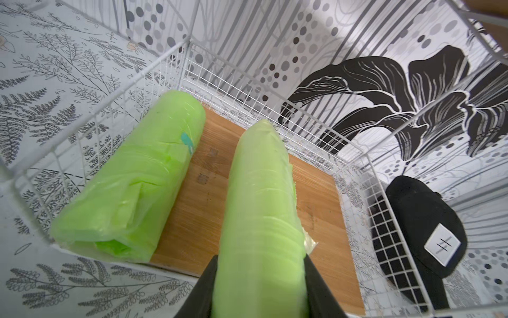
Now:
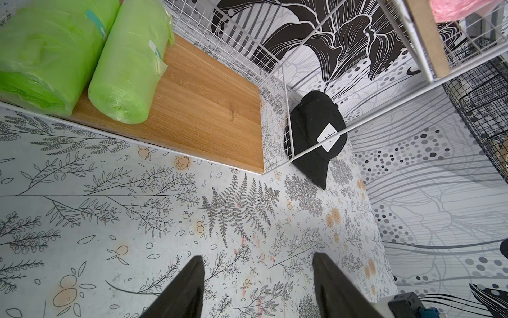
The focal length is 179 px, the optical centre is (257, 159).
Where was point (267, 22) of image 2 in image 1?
[336, 109]
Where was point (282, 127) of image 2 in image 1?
[368, 227]
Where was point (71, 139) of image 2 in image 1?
[127, 289]
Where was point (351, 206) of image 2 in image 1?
out of view
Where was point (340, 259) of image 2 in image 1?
out of view
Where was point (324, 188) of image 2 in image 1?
out of view
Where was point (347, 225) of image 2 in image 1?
out of view
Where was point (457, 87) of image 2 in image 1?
out of view
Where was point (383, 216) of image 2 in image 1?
out of view
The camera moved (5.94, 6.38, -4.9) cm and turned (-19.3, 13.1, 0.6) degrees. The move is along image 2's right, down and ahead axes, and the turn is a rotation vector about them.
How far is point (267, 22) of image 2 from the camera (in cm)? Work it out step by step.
Same point in image 1: (336, 109)
Lens distortion: small, but non-square pixels can throw off triangulation
Depth by eye ~ 39.3 cm
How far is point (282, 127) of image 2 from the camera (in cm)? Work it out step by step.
Same point in image 1: (368, 227)
Lens distortion: small, but non-square pixels can throw off triangulation
Depth by eye ~ 43.3 cm
